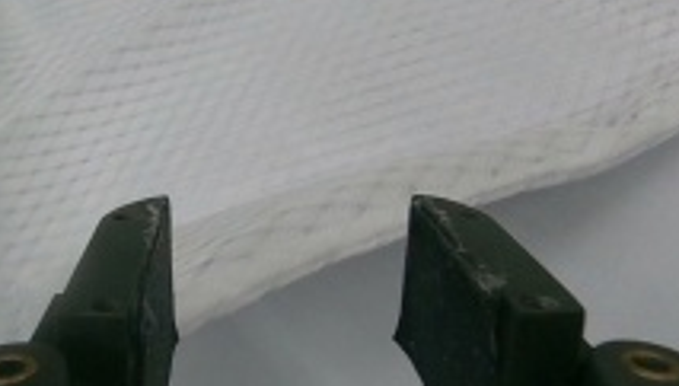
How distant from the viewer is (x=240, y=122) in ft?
0.687

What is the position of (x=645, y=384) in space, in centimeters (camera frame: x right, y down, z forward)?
(3.0, 1.9, 7.2)

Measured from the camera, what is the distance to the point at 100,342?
70 mm

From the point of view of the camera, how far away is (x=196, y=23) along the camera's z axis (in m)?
0.233

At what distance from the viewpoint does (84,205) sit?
0.193 m

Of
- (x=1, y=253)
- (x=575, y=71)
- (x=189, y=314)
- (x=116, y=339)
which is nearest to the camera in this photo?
(x=116, y=339)

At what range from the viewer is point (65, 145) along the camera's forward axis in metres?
0.204

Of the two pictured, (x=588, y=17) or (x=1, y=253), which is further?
(x=588, y=17)

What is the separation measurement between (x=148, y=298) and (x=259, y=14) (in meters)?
0.170

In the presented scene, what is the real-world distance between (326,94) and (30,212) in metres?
0.095

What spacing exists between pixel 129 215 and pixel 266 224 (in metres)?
0.070

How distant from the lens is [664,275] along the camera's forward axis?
179mm

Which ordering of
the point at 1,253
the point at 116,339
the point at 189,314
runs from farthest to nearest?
the point at 1,253
the point at 189,314
the point at 116,339

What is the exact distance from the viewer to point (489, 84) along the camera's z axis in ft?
0.699

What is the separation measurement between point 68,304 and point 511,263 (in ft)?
0.171

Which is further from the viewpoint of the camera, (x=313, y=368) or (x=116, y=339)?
(x=313, y=368)

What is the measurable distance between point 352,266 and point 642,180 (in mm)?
79

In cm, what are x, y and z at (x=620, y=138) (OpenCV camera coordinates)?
(7.3, -1.4, 19.6)

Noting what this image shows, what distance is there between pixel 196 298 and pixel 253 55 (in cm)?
9.9

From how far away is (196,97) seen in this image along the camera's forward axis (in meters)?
0.216

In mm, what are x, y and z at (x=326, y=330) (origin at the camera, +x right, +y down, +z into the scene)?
(-4, 35, 175)

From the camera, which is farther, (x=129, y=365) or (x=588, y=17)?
(x=588, y=17)

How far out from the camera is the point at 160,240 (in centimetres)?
9.4
